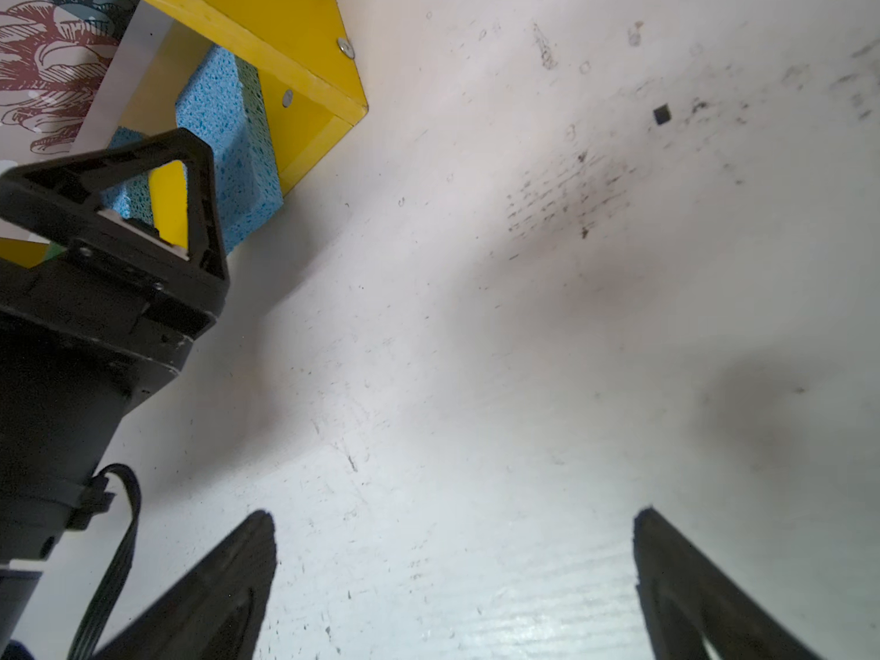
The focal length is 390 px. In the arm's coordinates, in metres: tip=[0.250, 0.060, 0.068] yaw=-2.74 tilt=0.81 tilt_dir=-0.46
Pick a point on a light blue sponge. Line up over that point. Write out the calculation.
Light blue sponge: pixel (222, 111)
Where the gripper would land: (541, 470)
Offset right in the image ~ -0.181 m
Offset up in the image ~ 0.173 m
Image right, in the arm's axes = (cos(yaw), sin(yaw)) = (cos(-2.74), sin(-2.74)) = (-0.920, -0.391)
Image up, in the arm's axes = (-sin(yaw), cos(yaw)) = (0.391, -0.920)
Move = offset right * image right + offset up * image up = -0.181 * (-0.920, -0.391) + 0.173 * (0.391, -0.920) = (0.234, -0.088) m
New position = tip + move = (0.250, 0.060) + (0.234, -0.088) = (0.484, -0.028) m
Distance to move = sqrt(0.234**2 + (-0.088)**2) = 0.250 m
Lined up before moving (within 0.02 m)? 0.250 >= 0.02, so no
